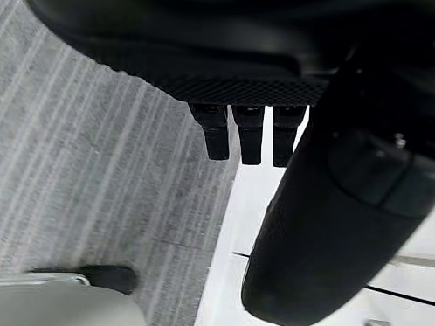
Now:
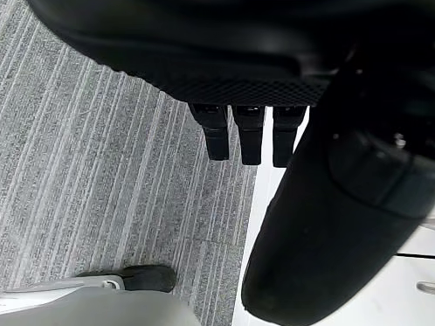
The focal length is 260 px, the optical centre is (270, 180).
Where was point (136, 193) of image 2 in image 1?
[103, 189]
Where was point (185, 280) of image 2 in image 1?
[147, 284]
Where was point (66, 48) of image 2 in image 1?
[44, 32]
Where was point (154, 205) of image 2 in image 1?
[121, 203]
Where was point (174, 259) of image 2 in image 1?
[137, 260]
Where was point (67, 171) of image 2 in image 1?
[30, 160]
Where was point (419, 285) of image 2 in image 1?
[368, 325]
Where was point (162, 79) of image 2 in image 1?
on the gripper
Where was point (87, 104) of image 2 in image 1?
[60, 91]
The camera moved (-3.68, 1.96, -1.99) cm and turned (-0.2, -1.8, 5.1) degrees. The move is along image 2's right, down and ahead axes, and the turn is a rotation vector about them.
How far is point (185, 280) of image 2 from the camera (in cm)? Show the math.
In image 1: (147, 284)
Lens distortion: small
Without the rotation = (147, 284) rotated by (0.2, 1.8, -5.1) degrees = (166, 292)
Disparity in x = 166 - 185 = -19 px
Pixels from centre = 166 - 270 = -104 px
Depth = (focal length × move right - pixels from centre × move ahead) / disparity = (260 × (-3.68) - (-104) × (-1.99)) / (-19) = (-956.8 - 206.96) / (-19) = -1163.76 / (-19) = 61.3 cm
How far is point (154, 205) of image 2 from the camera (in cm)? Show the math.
In image 1: (121, 203)
Lens distortion: small
Without the rotation = (121, 203) rotated by (0.2, 1.8, -5.1) degrees = (134, 214)
Disparity in x = 134 - 154 = -20 px
Pixels from centre = 134 - 270 = -136 px
Depth = (focal length × move right - pixels from centre × move ahead) / disparity = (260 × (-3.68) - (-136) × (-1.99)) / (-20) = (-956.8 - 270.64) / (-20) = -1227.44 / (-20) = 61.4 cm
